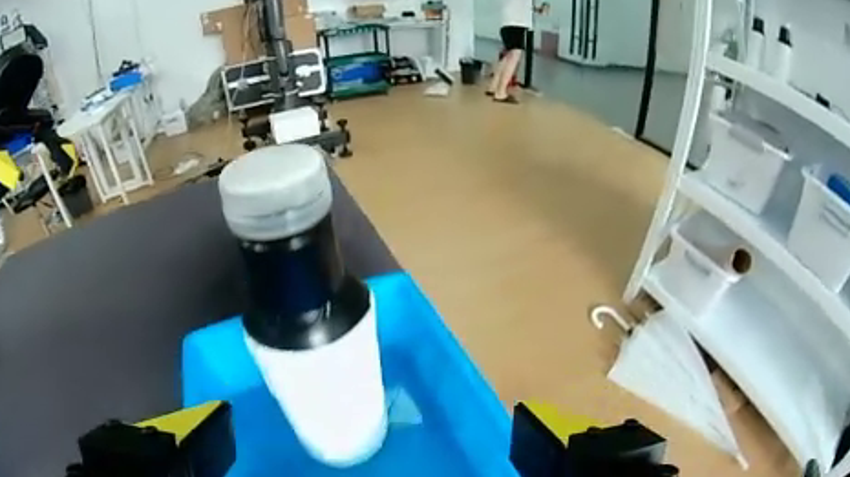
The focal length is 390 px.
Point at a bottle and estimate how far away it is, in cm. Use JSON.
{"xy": [311, 333], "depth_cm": 15.6}
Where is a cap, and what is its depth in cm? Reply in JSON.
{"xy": [275, 190], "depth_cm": 12.3}
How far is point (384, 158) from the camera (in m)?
2.401
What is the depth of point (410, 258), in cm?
164.7
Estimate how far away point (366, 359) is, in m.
0.181
